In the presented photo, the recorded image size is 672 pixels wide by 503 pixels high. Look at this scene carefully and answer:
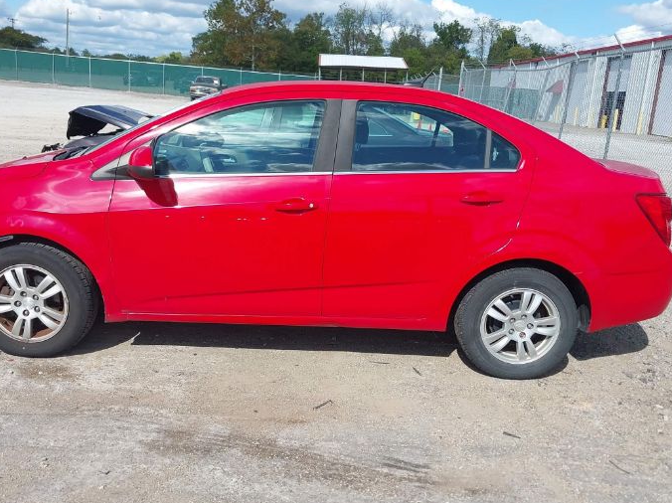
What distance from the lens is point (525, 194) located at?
4.08 meters

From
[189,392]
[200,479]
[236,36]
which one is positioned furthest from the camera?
[236,36]

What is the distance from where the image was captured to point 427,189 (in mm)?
4063

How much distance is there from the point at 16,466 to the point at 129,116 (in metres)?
5.66

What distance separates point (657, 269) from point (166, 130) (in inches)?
117

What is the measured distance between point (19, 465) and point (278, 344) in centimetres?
187

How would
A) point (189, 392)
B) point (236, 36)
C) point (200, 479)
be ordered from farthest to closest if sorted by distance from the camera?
point (236, 36) > point (189, 392) > point (200, 479)

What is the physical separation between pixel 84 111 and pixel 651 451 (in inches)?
269

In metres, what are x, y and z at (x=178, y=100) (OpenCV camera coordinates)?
(-10.00, -9.56, 44.93)

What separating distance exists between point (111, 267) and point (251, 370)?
3.33ft

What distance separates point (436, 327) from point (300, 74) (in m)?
60.5

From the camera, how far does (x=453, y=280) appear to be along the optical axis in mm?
4143

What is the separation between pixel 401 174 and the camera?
4.10m

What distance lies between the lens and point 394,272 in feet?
13.5

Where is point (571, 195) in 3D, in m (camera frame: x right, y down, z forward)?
(1.34, -0.32, 4.10)

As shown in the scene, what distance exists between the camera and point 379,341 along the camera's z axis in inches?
192

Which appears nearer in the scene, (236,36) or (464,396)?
(464,396)

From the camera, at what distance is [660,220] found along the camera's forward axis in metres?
4.21

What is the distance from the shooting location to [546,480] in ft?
10.8

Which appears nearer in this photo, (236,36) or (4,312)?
(4,312)

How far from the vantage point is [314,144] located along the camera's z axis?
4.12m

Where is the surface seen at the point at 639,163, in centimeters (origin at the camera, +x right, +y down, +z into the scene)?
(692, -201, 1649)

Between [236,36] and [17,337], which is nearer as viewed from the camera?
[17,337]
